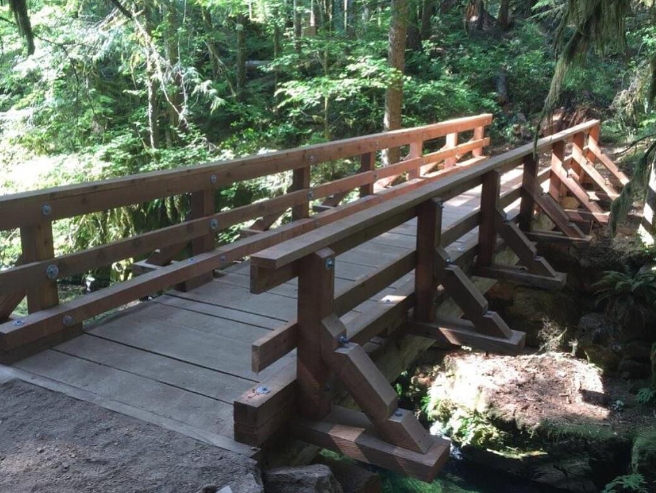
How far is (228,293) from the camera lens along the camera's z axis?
524cm

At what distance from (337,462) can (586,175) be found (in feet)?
27.4

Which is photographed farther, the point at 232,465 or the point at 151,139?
the point at 151,139

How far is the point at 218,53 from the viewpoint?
17.3m

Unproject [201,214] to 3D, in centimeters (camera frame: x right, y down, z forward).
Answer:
(-100, -25, 517)

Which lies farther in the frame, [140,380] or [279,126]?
[279,126]

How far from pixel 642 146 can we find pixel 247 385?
11911 mm

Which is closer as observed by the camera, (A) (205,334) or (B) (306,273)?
(B) (306,273)

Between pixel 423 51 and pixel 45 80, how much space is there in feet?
31.2

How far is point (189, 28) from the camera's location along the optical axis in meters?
15.0

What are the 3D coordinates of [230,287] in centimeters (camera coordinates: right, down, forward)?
(-80, 34, 541)

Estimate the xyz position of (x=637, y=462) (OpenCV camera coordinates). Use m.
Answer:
(3.29, 2.30, 6.99)

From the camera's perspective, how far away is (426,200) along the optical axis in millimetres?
4395

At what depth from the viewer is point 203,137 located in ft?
44.5

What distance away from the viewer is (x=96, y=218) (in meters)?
12.5

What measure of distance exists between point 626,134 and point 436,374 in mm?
7855

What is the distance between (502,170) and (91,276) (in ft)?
31.6

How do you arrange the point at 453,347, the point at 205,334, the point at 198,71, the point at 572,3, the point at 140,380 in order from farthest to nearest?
the point at 198,71 → the point at 453,347 → the point at 572,3 → the point at 205,334 → the point at 140,380

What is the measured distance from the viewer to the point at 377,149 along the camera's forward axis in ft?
24.4

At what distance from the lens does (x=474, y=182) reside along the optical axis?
5.58m

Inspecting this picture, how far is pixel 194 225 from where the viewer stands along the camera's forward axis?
494 cm

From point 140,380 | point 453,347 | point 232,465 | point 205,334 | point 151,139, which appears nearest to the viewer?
point 232,465

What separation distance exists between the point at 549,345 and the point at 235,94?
912 cm
